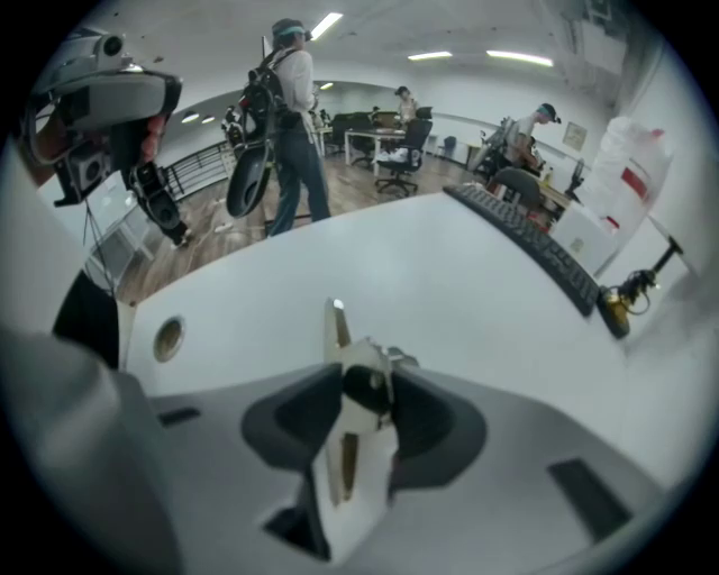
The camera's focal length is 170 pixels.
### Distance of the spot at pixel column 372, row 277 from camera < 9 centimetres? True or false?
false

### If I'm looking through this camera, how far away is the spot at pixel column 495, row 286? Report lengths in centimetres. No need to be exact.
20 centimetres

### How far from the camera would you say the spot at pixel column 385, row 282 is? Report lengths in centimetres. No need to be exact.
20 centimetres

### camera to the spot at pixel column 308, row 211 distance pls
Report lengths in centimetres. No need to be exact.
192 centimetres

### Tell me how far into the scene the spot at pixel column 376, row 266 sits, measured from the camera. Report lengths in centimetres. No need to be exact.
22 centimetres

### Which sits further from the lens, the spot at pixel column 440, row 319 or the spot at pixel column 361, row 148?
the spot at pixel column 361, row 148

